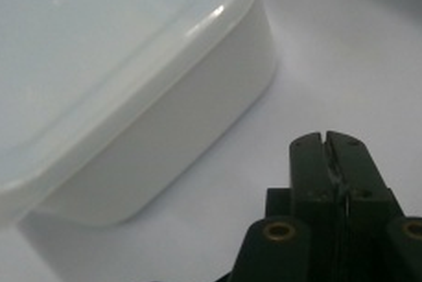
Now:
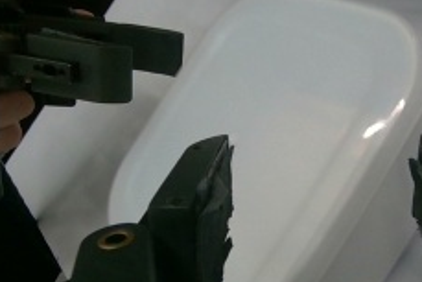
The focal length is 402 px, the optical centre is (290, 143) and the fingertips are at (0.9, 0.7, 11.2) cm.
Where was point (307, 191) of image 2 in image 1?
[111, 69]
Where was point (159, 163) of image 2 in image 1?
out of view
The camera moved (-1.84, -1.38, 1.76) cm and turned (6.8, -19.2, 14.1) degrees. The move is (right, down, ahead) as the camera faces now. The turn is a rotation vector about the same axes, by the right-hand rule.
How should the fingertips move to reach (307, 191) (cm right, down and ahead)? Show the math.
Match in image 1: (111, 69)
Lens distortion: small
With the camera's turn undone = (111, 69) rotated by (-6.8, 19.2, -14.1) degrees = (250, 147)
Shift in x = 250 − 307 = -57 px
Pixels from centre = 250 − 290 = -40 px
Depth = (focal length × move right − pixels from centre × move ahead) / shift = (402 × (-1.84) − (-40) × 1.76) / (-57) = (-739.68 − (-70.4)) / (-57) = -669.28 / (-57) = 11.7 cm
Right of the camera = (x − centre x) × depth / focal length = (307 − 290) × 11.7 / 402 = 0.5 cm
Down from the camera = (y − centre y) × depth / focal length = (191 − 143) × 11.7 / 402 = 1.4 cm
From the fingertips = (right, down, depth) − fingertips = (0.5, 1.4, 11.7) − (0.9, 0.7, 11.2) = (-0.4, 0.7, 0.5) cm
Between the fingers? yes
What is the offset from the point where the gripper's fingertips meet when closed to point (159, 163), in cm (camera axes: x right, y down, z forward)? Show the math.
Match in image 1: out of view, so can't triangulate
Depth ≈ 16.8 cm
Right of the camera = (x − centre x) × depth / focal length = (159 − 290) × 16.8 / 402 = -5.5 cm
Down from the camera = (y − centre y) × depth / focal length = (163 − 143) × 16.8 / 402 = 0.8 cm
From the fingertips = (right, down, depth) − fingertips = (-5.5, 0.8, 16.8) − (0.9, 0.7, 11.2) = (-6.4, 0.1, 5.6) cm
Between the fingers? no
